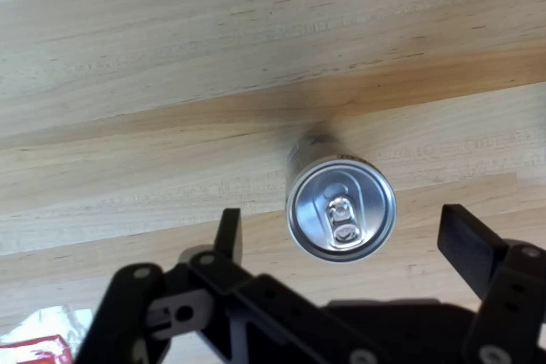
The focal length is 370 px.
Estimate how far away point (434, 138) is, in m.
0.289
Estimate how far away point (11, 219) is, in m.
0.312
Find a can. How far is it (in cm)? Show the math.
Pixel: (340, 200)
Edges: (301, 247), (364, 160)
Size in the image = √((364 - 301)² + (247 - 160)²) = 107 px
Physical size ≈ 5.2 cm
Depth = focal length · physical size / size in the image = 370 · 5.2 / 107 = 18.0 cm
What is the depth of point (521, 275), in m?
0.098
